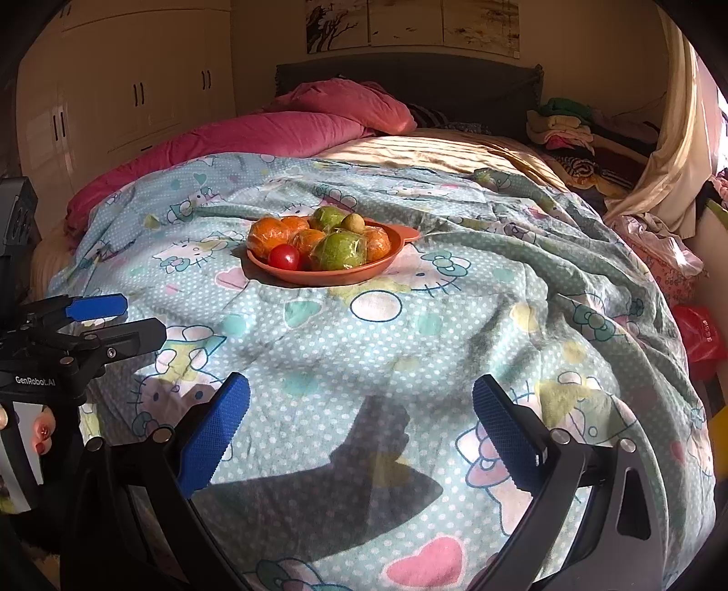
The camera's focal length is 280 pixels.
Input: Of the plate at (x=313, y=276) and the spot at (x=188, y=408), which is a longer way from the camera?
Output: The plate at (x=313, y=276) is farther.
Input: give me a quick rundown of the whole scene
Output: A bedroom seen through a wide-angle lens, with a plate of fruit sitting on a patterned cover on the bed. Two gripper jaws with blue pads reach in from the bottom, and another gripper is visible at the left. Behind are a pink quilt, a dark headboard, pale wardrobes and a pile of folded fabrics.
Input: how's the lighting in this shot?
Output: Bright sun with hard shadows, dim background
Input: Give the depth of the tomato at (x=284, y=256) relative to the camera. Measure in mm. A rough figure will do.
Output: The camera is 227 mm from the tomato at (x=284, y=256).
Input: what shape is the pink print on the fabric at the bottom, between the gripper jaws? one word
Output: Heart
